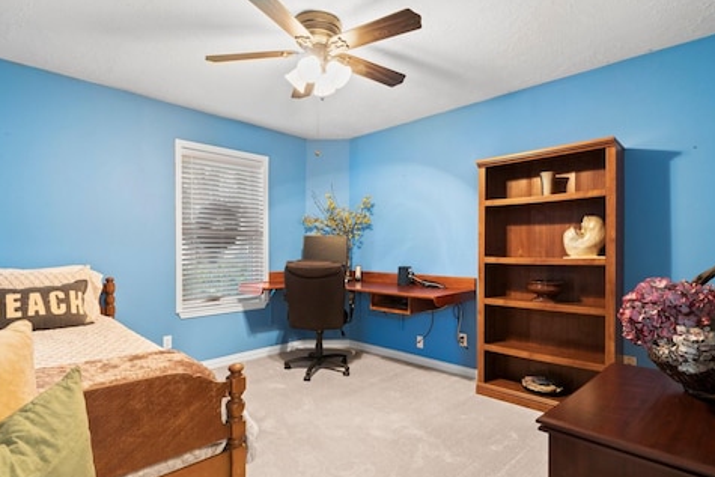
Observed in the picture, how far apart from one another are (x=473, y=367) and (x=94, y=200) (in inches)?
135

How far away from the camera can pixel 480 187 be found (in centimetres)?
310

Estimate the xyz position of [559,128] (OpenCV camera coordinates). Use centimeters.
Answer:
(154, -83, 310)

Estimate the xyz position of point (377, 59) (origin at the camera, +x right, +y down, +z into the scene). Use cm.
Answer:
(13, -121, 276)

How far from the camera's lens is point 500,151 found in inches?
134

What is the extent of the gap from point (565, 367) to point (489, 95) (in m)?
2.25

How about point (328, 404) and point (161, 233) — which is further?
point (161, 233)

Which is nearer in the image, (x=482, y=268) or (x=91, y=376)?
(x=91, y=376)

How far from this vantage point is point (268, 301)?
163 inches

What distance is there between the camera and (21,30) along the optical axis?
235cm

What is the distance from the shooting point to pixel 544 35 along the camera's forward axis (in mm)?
2462

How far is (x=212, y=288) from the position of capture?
12.4 ft

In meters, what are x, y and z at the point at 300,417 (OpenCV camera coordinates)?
(-0.38, 1.20, 2.58)

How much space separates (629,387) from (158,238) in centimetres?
342

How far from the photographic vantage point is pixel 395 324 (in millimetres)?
4099

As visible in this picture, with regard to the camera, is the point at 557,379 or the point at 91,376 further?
the point at 557,379

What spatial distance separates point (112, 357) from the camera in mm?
1838

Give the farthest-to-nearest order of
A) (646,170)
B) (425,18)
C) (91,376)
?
(646,170) → (425,18) → (91,376)

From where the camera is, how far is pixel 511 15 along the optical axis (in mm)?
2253

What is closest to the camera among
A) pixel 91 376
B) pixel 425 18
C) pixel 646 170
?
pixel 91 376

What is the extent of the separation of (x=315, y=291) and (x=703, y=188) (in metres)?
2.76

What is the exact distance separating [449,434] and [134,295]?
2.67 meters

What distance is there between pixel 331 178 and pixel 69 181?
2.50m
